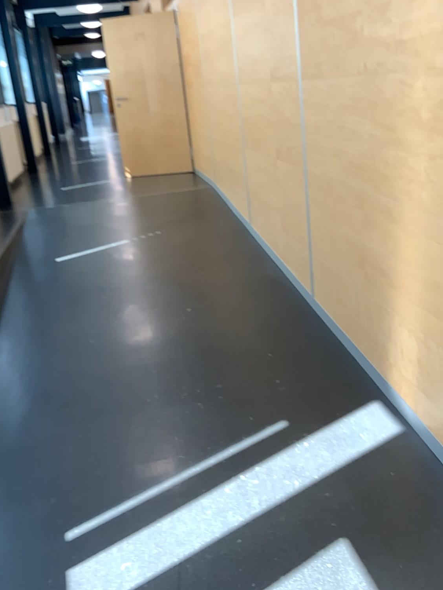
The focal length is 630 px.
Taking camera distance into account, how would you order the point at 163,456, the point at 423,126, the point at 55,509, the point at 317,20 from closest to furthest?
1. the point at 423,126
2. the point at 55,509
3. the point at 163,456
4. the point at 317,20

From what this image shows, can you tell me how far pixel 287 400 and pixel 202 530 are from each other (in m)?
0.87

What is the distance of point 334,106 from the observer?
9.81 feet

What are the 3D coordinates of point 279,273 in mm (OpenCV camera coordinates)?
(406, -150, 4470)

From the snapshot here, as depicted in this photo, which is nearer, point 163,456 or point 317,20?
point 163,456

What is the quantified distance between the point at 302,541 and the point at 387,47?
1816mm

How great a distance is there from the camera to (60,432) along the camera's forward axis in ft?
9.45

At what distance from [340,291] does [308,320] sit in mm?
471

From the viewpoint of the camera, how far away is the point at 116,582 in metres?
2.09

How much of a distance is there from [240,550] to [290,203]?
2.30 metres

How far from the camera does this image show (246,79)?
176 inches

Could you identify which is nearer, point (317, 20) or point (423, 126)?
point (423, 126)

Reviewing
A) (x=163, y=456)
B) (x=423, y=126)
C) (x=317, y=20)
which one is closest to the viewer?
(x=423, y=126)

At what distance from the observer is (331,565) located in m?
2.07

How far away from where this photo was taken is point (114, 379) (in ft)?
10.8

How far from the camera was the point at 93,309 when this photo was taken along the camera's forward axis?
13.5ft

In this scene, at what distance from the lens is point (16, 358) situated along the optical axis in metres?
3.57

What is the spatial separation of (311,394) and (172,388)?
68cm

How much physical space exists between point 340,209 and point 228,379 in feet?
3.34

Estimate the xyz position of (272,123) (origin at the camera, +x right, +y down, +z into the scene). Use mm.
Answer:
(335, -1117, 4081)

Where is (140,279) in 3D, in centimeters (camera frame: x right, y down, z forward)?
(-59, -11, 457)

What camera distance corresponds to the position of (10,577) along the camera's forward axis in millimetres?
2145
